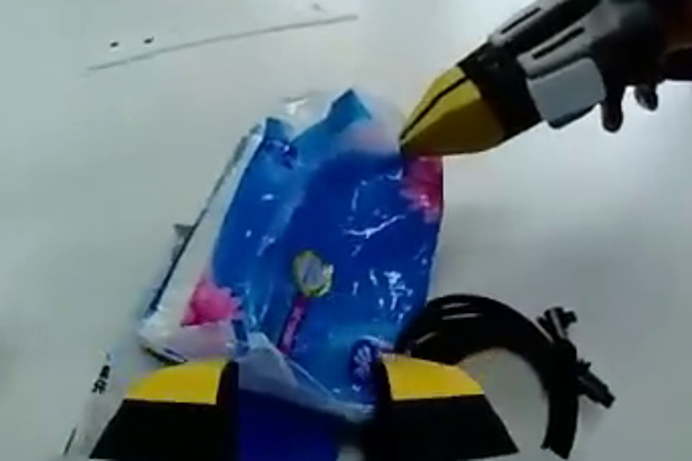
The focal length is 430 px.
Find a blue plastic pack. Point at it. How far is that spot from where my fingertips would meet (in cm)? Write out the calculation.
Where the fingertips would meet: at (281, 346), depth ≈ 12.4 cm
Blue plastic pack: at (300, 269), depth ≈ 16.2 cm
Forward = object depth − fingertip depth = 16.2 − 12.4 = 3.8 cm
Right of the fingertips ≈ 0.7 cm
Down from the fingertips ≈ -1.6 cm
Straight-line distance = √(forward² + right² + down²) = √(3.8² + 0.7² + (-1.6)²) = 4.2 cm
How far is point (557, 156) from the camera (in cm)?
29.5
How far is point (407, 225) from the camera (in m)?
0.185
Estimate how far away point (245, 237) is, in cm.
16.6
